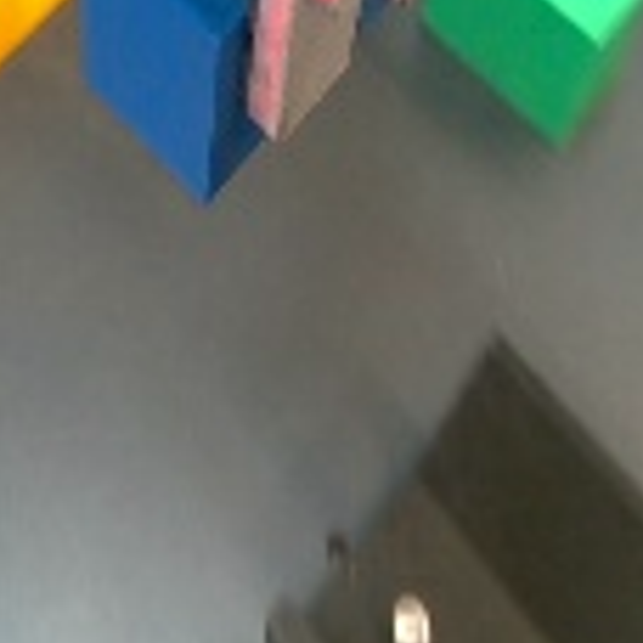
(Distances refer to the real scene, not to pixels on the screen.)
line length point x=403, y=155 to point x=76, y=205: 0.113 metres
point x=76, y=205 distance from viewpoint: 0.298 metres
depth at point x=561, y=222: 0.304 metres
